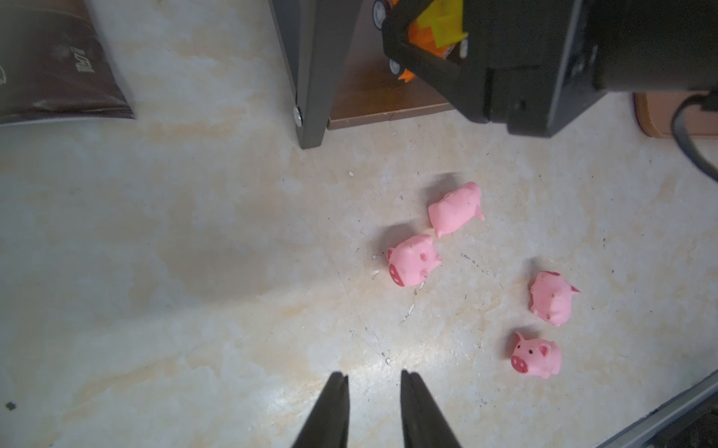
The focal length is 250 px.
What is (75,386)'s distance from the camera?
0.457ft

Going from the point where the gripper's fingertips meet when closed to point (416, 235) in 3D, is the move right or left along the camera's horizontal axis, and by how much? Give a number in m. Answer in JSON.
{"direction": "right", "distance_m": 0.039}

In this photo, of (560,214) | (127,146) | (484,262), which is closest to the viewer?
(127,146)

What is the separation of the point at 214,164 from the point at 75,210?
2.98 inches

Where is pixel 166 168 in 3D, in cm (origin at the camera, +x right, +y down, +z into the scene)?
(-12.4, -3.7, 15.7)

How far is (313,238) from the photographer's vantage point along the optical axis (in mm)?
184

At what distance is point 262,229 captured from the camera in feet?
0.568

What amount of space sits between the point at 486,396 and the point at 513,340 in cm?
5.4

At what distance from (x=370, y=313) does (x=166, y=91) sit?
0.196 m

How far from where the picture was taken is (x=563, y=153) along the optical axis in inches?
10.52

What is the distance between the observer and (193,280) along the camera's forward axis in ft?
0.522

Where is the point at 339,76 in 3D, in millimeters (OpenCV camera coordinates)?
(-10, -59, 102)

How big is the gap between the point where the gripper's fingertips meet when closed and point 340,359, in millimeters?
100

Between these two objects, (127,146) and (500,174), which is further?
(500,174)

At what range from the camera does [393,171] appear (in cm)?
20.6

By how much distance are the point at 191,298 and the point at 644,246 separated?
474mm

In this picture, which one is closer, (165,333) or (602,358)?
(165,333)

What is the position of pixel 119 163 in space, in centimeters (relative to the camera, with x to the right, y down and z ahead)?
(-14.6, -3.9, 15.0)

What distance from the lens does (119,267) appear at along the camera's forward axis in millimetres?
148

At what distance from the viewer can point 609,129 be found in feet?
0.956

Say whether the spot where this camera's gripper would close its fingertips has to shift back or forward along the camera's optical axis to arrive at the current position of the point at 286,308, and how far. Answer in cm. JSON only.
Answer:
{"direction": "forward", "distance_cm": 8.1}

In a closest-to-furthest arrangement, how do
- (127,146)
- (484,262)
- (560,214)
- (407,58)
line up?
(407,58), (127,146), (484,262), (560,214)

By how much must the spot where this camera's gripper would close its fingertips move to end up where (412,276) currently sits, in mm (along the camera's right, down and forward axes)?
(34, -21, 82)

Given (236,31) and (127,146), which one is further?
(236,31)

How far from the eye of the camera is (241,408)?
165 millimetres

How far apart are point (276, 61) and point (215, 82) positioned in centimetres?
4.4

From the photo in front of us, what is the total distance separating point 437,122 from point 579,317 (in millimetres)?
243
